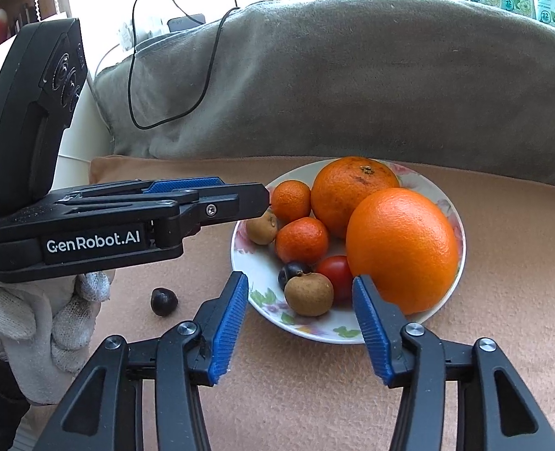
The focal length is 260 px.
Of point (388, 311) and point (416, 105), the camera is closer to point (388, 311).
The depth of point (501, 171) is 196mm.
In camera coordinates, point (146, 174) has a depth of 393mm.
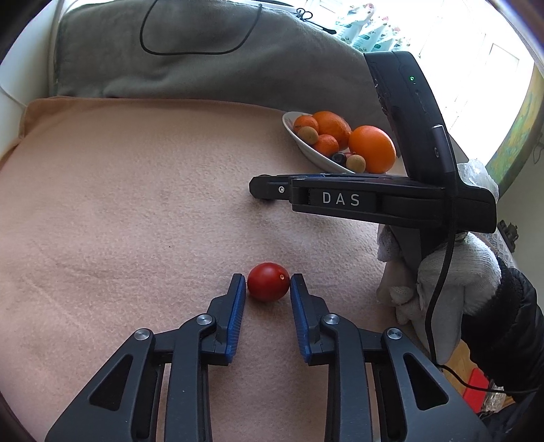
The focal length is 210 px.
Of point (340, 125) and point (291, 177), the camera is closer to point (291, 177).
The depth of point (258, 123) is 294mm.
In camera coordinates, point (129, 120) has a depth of 209mm.
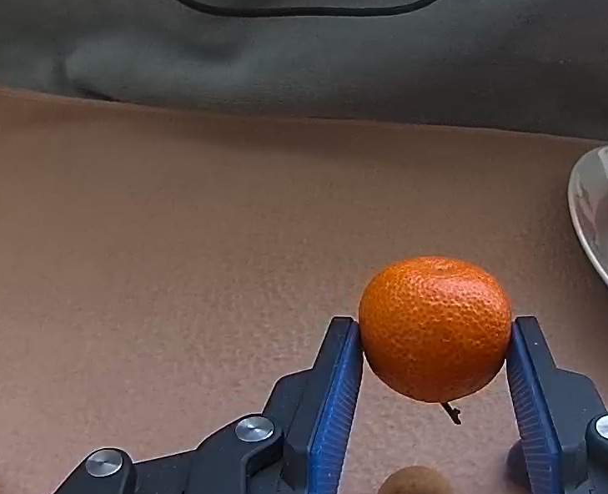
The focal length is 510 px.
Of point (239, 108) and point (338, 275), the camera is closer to point (338, 275).
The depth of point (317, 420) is 87mm.
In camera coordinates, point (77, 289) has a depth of 214mm.
